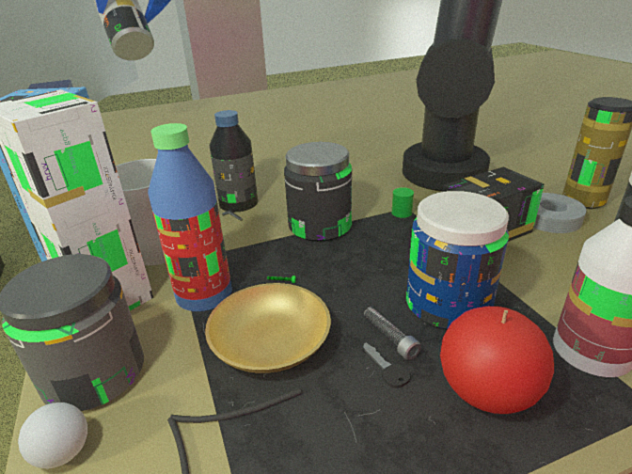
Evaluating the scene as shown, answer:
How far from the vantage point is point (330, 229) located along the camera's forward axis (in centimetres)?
54.7

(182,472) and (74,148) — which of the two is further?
(74,148)

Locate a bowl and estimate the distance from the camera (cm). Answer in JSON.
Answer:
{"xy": [268, 327], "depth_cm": 42.7}

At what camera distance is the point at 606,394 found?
1.172ft

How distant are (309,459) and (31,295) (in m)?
0.231

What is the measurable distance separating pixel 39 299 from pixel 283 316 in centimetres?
20.7

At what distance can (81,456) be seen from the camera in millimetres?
326

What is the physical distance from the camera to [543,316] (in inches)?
17.10

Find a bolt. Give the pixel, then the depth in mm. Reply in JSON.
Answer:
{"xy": [394, 335], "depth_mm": 400}

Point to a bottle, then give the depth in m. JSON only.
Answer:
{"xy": [188, 222], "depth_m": 0.404}

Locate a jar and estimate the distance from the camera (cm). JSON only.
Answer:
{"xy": [72, 330], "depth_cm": 31.8}

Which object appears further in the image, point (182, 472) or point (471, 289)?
point (471, 289)

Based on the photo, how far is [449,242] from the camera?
0.374 meters

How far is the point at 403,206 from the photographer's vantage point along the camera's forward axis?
0.594 m

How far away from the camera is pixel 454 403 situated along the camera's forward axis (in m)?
0.354

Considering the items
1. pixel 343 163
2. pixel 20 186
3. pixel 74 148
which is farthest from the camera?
pixel 343 163

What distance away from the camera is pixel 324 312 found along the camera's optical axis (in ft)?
1.354

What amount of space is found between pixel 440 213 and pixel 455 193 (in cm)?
4.4

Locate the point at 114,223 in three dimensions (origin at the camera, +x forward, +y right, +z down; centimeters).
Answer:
(41.5, -18.6, -1.3)

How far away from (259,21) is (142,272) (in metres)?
1.797

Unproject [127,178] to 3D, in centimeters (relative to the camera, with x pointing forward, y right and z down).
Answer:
(53.4, -22.4, -7.0)
